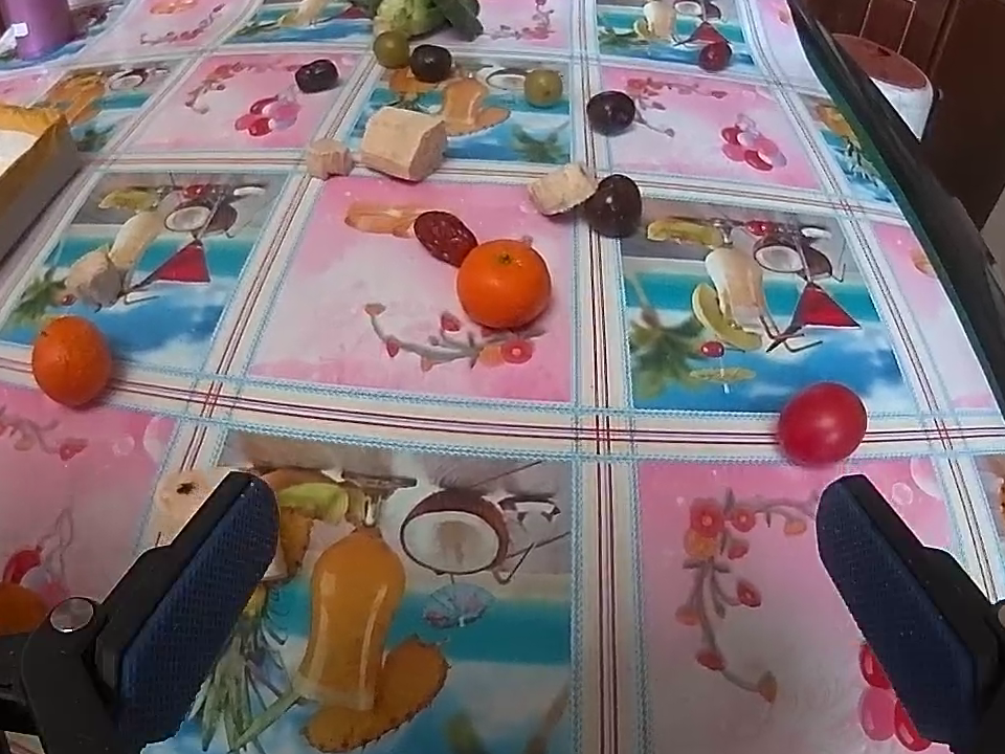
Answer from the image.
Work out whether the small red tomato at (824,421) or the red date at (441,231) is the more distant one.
The red date.
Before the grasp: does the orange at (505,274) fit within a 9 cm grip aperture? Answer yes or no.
Yes.
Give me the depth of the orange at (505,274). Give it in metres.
0.238 m.
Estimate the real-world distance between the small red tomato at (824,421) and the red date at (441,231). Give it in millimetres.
169 mm.
